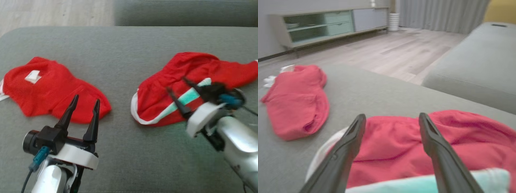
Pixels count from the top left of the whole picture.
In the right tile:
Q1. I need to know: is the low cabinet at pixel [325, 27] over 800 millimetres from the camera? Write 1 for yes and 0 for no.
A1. 1

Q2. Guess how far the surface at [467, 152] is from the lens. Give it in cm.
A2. 14.7 centimetres

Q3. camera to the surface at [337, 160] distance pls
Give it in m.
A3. 0.064 metres

